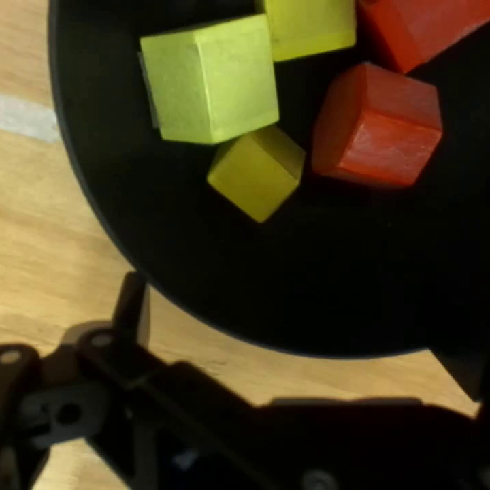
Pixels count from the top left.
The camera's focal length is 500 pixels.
Before I do anything, I need to know how wide the red block near (377,133) is. (Unit: inches) Answer: 1.6 inches
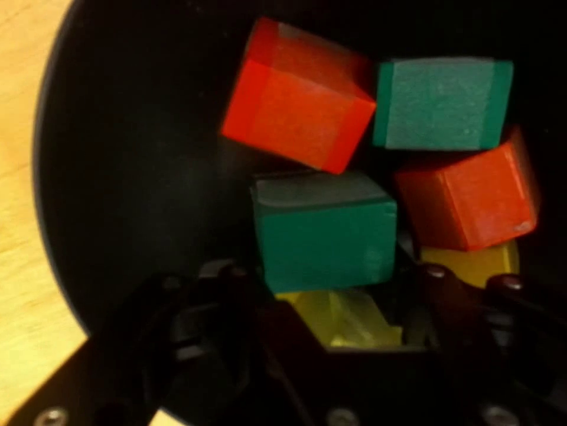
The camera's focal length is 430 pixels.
Before I do anything, I need to know how wide the green block near (442,101) is. (Unit: inches) Answer: 1.0 inches
